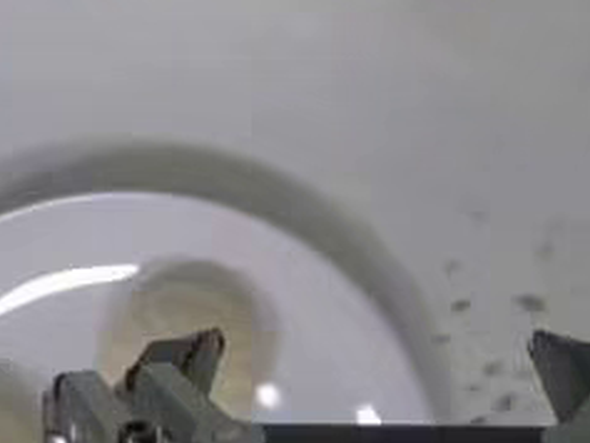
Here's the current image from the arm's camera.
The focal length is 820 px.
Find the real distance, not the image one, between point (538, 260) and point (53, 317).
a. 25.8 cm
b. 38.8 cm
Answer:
a
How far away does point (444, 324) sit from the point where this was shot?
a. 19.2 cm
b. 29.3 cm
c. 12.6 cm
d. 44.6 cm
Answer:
d
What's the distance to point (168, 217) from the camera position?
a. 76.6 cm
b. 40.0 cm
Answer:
b
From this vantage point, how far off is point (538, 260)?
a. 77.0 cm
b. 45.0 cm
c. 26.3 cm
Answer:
b
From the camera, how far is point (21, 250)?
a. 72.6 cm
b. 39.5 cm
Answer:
b
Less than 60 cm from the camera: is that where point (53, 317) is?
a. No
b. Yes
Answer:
b
